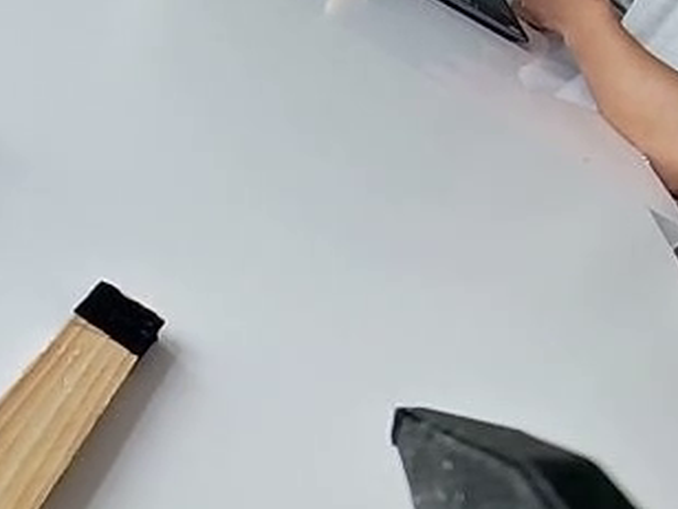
[request] distance camera pixel (69, 150)
Use centimetres. Tell me briefly.
[reply] Around 26.2 centimetres.
[request] distance camera pixel (553, 91)
Use centimetres. Tell me briefly.
[reply] Around 73.6 centimetres.
[request] distance camera pixel (75, 331)
Use centimetres. Tell me briefly.
[reply] Around 18.0 centimetres.
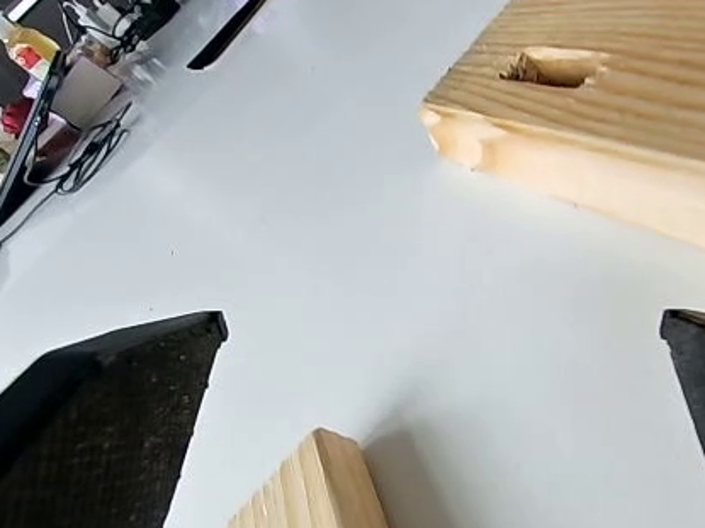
[request] distance camera pixel (551, 472)
Use centimetres. Tell me briefly.
[reply] Around 11.0 centimetres.
[request] distance camera pixel (571, 384)
Use centimetres. Tell me briefly.
[reply] Around 12.0 centimetres.
[request] distance camera pixel (554, 382)
Use centimetres. Tell me briefly.
[reply] Around 12.3 centimetres.
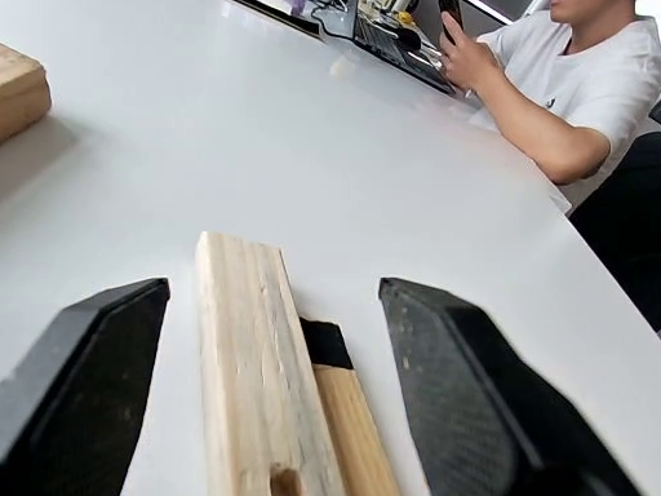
[request] distance camera the slim loose stick @ (260, 447)
Use centimetres. Tell me briefly.
[reply] Around 10.0 centimetres.
[request] distance camera pixel (103, 368)
Use centimetres. Tell me briefly.
[reply] Around 6.3 centimetres.
[request] distance camera pixel (122, 411)
Use centimetres. Tell me briefly.
[reply] Around 6.9 centimetres.
